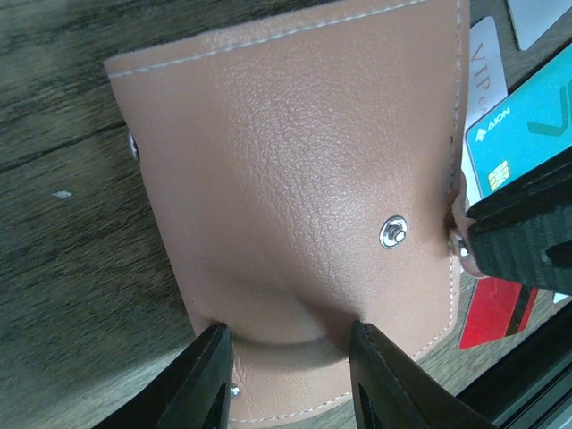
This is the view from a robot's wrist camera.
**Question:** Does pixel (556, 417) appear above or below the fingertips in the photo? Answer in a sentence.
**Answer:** Pixel (556, 417) appears below the fingertips in the photo.

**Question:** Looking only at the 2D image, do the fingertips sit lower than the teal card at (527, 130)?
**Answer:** Yes.

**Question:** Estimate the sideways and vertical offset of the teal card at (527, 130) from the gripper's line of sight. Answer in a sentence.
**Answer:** In the plane at right angles to the fingers, the tool must move to align with the teal card at (527, 130) by 9cm right and 5cm up.

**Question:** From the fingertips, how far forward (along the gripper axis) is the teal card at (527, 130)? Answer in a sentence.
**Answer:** Counting only the direction the gripper points, the teal card at (527, 130) is ahead of the jaw tips by 7cm.

